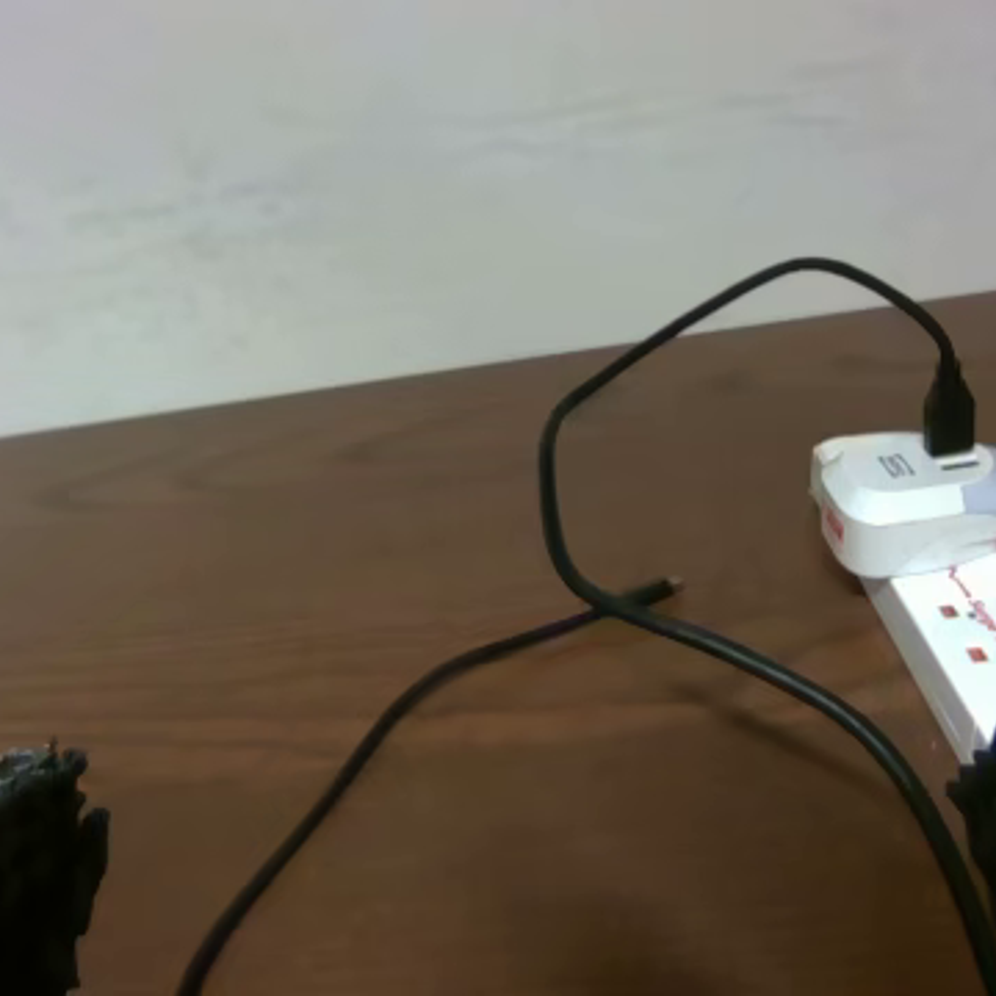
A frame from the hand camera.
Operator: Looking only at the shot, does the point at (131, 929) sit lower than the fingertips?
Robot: Yes.
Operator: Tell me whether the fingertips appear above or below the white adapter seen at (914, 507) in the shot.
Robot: The fingertips appear below the white adapter seen at (914, 507) in the shot.
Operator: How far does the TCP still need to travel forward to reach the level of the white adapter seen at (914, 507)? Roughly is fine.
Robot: I'd say 8 inches.
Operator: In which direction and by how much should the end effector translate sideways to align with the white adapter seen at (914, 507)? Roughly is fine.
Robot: From here, 6 inches to the right.
